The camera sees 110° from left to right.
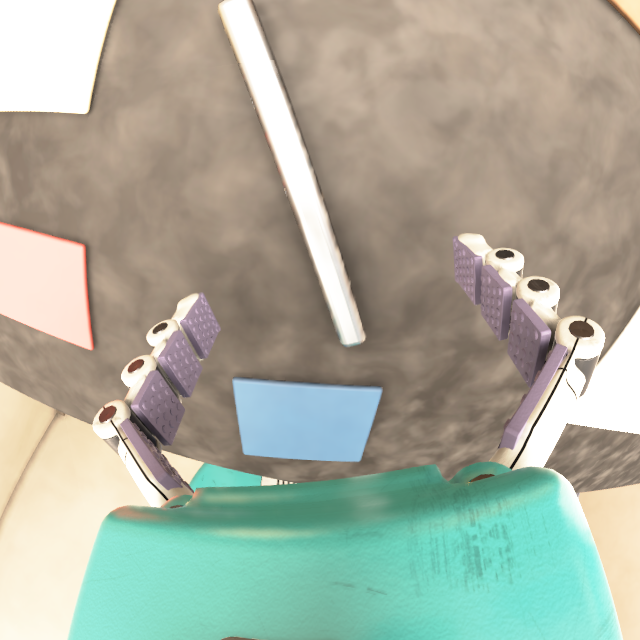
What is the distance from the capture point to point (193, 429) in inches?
11.81

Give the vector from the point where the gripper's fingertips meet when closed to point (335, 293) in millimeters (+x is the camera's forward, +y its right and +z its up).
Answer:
(44, 5, -1)

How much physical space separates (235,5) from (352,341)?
0.671 feet

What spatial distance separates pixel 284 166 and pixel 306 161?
1.1 cm

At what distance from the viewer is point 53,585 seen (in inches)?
29.00

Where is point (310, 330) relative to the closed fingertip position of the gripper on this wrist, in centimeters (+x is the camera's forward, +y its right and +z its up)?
(8.1, -1.0, -2.4)

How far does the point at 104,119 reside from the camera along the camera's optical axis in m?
0.14

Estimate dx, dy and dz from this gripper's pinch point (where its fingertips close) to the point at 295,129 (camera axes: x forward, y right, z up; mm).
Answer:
(-6, -16, 76)

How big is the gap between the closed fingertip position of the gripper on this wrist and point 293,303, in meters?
0.07

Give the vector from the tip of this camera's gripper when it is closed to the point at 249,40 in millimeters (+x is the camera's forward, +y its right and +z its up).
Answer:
(-34, -37, 115)

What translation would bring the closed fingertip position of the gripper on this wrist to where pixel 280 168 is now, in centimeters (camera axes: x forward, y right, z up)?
(0.5, -2.4, 5.9)

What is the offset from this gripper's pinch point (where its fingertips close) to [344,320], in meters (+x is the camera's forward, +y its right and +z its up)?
(0.055, 0.011, -0.017)

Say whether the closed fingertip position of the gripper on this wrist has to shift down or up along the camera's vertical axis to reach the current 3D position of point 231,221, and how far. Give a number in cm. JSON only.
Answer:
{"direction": "up", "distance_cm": 4.2}

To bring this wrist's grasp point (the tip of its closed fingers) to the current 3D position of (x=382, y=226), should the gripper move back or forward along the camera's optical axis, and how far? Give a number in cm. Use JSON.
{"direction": "forward", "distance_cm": 3.9}

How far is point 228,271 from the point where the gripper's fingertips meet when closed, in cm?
8.5

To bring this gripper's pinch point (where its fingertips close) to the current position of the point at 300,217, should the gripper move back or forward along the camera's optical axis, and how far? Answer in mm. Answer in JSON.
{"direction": "forward", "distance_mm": 19}

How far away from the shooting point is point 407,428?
0.964ft

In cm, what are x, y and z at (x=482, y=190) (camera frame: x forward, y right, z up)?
(17.2, 9.7, 7.7)

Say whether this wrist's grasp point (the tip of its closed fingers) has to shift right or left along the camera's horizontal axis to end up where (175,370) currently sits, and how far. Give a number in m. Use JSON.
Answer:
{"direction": "left", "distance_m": 0.059}
